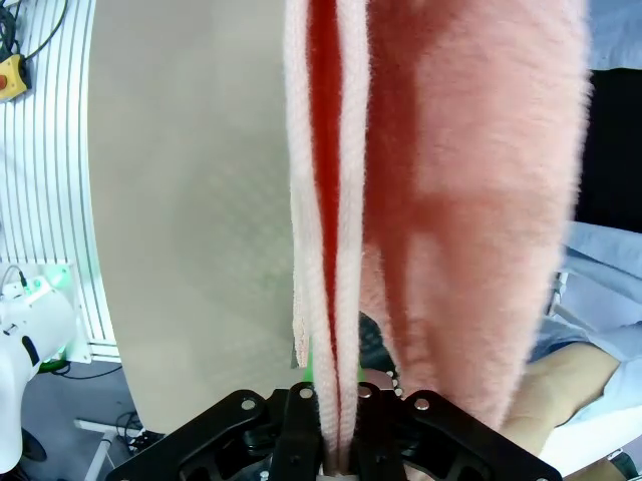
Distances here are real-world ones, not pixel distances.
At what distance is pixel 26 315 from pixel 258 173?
53.3 centimetres

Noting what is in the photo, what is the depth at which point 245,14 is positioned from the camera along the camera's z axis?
1.368 ft

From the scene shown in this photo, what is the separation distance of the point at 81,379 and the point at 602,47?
227.2 cm

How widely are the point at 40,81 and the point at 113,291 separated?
463mm

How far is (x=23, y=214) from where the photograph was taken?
0.577m

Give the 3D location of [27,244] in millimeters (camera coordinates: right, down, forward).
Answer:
(-637, -8, 595)

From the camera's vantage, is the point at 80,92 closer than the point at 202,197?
No

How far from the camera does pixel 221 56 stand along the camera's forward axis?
43.2 cm

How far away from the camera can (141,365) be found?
55.2 cm

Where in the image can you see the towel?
(471, 200)

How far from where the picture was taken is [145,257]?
19.66 inches

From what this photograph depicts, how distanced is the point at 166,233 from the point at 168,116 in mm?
168

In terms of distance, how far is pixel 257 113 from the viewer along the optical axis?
0.462 meters

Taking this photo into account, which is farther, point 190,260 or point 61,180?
point 61,180

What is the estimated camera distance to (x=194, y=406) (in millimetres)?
588

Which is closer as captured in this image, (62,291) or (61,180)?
(61,180)

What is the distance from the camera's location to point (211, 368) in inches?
22.32

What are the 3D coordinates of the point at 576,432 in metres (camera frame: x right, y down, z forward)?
(0.777, 0.568, 0.814)
